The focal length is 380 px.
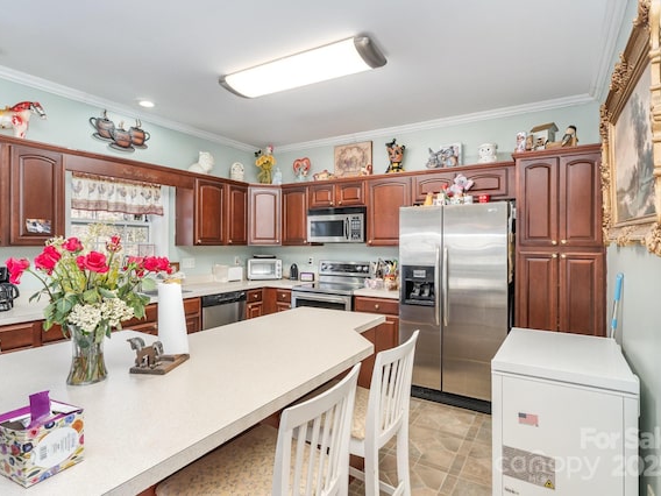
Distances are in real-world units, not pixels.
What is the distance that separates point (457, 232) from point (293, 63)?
1.92m

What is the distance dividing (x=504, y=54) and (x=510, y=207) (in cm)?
124

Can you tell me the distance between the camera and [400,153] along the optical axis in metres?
4.11

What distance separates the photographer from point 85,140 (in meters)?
3.34

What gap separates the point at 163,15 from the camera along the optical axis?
85.0 inches

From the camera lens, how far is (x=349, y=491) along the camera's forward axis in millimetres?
2116

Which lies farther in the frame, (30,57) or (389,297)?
(389,297)

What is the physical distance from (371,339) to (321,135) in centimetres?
247

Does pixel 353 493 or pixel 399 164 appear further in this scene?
pixel 399 164

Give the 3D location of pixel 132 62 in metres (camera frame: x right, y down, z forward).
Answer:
(-1.43, -1.34, 2.70)

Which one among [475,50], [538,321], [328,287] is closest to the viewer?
[475,50]

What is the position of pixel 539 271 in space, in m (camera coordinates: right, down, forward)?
(1.71, 0.20, 3.09)

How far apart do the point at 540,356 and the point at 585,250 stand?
1609mm

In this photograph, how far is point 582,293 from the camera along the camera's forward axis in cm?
294

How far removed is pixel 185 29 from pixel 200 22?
0.14m

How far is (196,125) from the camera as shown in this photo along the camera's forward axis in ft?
13.6

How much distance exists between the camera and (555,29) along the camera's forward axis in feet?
7.53

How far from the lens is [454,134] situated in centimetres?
394

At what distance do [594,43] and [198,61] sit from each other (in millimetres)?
2661

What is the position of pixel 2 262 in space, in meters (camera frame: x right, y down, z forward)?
(-2.50, 0.11, 2.86)

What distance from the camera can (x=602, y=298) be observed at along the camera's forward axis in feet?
9.41

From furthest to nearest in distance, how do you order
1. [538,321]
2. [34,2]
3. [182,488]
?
[538,321], [34,2], [182,488]

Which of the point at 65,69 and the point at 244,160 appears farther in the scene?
the point at 244,160
